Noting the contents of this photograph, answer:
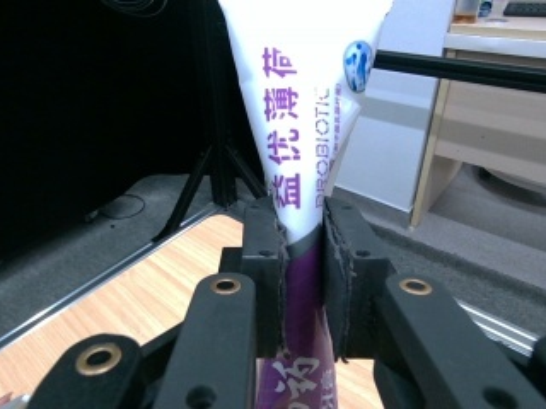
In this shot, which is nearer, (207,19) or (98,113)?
(207,19)

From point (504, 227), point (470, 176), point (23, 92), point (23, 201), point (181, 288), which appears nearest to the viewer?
point (181, 288)

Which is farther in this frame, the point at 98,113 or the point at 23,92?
the point at 98,113

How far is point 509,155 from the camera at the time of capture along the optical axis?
3.775 feet

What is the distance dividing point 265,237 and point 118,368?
4.0cm

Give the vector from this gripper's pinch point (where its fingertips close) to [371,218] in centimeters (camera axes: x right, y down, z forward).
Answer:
(39.4, 5.3, 141.2)

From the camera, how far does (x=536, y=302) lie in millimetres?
1163

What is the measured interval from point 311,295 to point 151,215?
166.1cm

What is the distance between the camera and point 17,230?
1339 millimetres

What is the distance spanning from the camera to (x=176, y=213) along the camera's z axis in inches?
57.04

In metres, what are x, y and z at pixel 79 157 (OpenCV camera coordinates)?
(-0.751, -0.182, 1.419)

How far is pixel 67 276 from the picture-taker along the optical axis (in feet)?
4.460

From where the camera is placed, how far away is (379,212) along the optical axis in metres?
1.528

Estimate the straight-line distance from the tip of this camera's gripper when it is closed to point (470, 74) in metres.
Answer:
0.890

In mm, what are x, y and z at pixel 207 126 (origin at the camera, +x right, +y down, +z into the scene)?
(-244, -288, 1374)

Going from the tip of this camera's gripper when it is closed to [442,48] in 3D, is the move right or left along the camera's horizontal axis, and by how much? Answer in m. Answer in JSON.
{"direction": "right", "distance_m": 0.495}

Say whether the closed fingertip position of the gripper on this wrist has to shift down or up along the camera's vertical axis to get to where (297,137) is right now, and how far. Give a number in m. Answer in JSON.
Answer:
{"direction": "up", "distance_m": 0.022}

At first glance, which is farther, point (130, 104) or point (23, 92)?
point (130, 104)

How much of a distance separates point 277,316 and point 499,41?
3.949 ft

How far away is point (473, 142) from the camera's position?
1.196 m

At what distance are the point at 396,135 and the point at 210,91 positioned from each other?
2.202 ft

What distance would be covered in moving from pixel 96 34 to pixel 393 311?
4.905 ft

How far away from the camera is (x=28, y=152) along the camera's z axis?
4.116 feet

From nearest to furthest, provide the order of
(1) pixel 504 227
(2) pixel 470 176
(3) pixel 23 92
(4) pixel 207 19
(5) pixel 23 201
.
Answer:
1. (4) pixel 207 19
2. (3) pixel 23 92
3. (5) pixel 23 201
4. (1) pixel 504 227
5. (2) pixel 470 176

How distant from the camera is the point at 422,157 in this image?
1316 mm

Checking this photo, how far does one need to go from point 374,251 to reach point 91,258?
61.61 inches

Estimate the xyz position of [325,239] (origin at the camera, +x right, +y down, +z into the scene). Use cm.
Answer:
(1.3, 0.9, 9.4)
